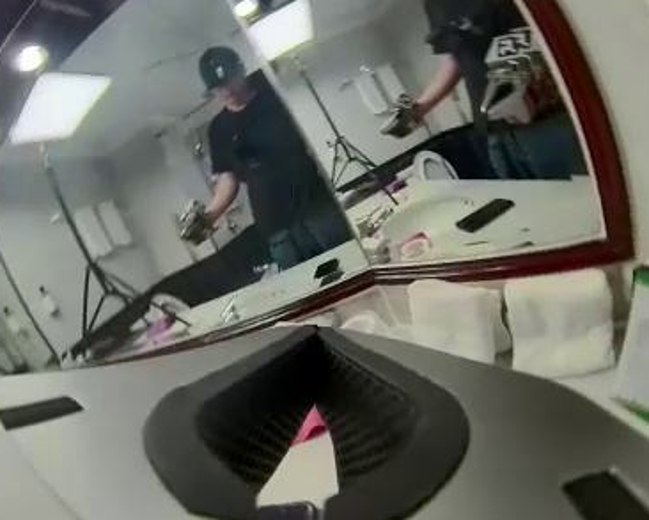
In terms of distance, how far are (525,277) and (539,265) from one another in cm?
2.3

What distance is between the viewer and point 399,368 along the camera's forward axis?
8.1 centimetres

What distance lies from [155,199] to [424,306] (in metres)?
2.205

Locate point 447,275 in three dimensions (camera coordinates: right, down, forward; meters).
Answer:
(0.176, 0.028, 0.373)

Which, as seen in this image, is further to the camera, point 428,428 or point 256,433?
point 256,433

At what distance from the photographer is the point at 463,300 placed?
1.047ft

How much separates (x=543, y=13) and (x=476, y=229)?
588mm

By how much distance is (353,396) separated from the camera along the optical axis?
0.092 meters

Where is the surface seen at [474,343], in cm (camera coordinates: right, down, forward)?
(18.7, 11.2, 32.1)

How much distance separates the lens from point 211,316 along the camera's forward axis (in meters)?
1.051

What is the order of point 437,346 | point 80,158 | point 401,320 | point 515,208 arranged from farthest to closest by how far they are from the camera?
point 80,158
point 515,208
point 401,320
point 437,346

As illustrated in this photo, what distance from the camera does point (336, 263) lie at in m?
0.955

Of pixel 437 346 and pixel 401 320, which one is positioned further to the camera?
pixel 401 320

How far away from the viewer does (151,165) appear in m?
1.816

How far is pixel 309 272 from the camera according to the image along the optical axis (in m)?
1.011

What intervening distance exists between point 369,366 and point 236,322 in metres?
0.514

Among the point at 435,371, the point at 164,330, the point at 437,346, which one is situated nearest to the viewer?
the point at 435,371

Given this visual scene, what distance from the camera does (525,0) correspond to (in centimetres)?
13.6

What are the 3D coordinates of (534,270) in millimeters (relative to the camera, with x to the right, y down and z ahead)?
(255, 25, 286)

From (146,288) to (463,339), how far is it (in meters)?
2.232

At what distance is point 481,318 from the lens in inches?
12.23

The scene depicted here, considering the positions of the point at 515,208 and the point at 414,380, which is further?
the point at 515,208
